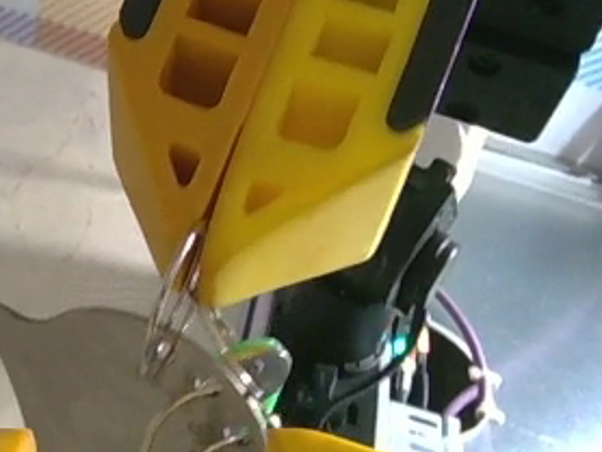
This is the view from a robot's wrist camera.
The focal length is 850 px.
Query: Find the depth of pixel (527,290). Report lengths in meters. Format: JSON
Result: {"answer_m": 0.655}
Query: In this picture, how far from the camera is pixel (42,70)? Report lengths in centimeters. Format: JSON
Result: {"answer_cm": 69.4}
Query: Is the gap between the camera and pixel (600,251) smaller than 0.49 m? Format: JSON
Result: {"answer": false}
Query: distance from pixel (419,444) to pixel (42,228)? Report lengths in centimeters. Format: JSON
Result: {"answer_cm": 26.9}
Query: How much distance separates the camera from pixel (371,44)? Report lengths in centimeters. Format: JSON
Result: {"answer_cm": 13.2}
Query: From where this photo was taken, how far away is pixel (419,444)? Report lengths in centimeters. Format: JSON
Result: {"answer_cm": 51.8}
